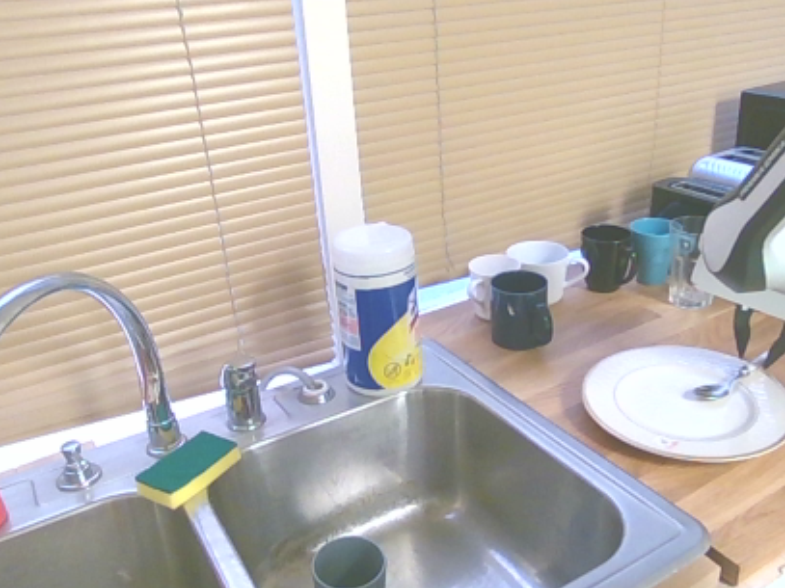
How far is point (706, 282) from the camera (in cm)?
94.3
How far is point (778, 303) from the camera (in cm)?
89.9
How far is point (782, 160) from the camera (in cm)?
63.3
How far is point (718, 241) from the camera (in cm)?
73.2
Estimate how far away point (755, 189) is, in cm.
67.4
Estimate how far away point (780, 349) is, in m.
0.944
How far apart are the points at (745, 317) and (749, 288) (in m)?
0.234
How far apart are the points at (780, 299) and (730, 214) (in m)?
0.236
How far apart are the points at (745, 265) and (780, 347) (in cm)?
28.9
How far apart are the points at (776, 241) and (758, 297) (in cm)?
23.2
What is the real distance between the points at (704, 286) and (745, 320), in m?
0.068
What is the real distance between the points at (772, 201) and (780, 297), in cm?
28.9
